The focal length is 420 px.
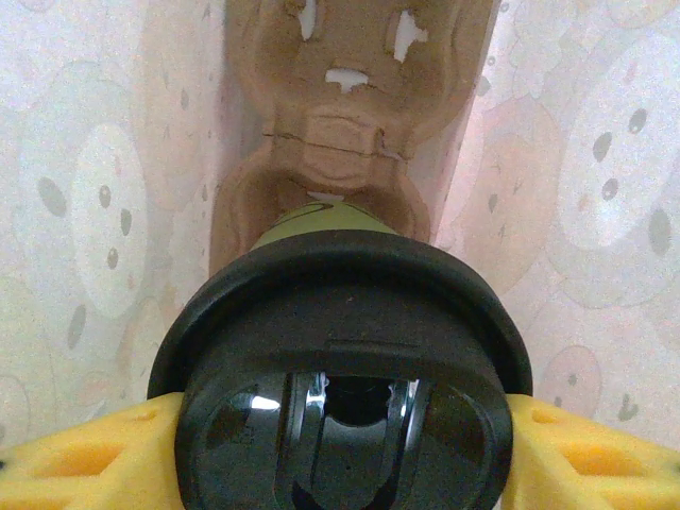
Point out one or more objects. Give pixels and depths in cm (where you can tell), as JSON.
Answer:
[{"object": "takeout coffee", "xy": [342, 319], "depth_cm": 7.2}, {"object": "brown cardboard carrier", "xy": [345, 138]}]

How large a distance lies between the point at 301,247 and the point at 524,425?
5.3 cm

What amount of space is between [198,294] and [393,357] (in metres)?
0.04

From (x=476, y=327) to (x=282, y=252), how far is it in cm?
4.3

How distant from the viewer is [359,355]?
0.07 m

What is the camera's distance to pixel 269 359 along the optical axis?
67 millimetres

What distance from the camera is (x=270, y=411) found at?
0.243 ft

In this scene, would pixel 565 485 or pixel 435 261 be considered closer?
pixel 565 485

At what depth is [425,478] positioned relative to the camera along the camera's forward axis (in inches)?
3.29

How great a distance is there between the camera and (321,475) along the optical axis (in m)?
0.08

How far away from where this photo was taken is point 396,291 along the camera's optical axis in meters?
0.08

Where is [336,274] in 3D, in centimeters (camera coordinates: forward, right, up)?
(8.2, -0.1, -0.3)

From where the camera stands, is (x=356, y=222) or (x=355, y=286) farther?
(x=356, y=222)

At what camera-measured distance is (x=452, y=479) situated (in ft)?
0.27

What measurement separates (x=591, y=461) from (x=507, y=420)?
0.01 meters

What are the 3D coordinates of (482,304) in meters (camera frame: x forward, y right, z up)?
(0.085, 0.029, -0.009)

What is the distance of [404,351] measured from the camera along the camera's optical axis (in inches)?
2.61
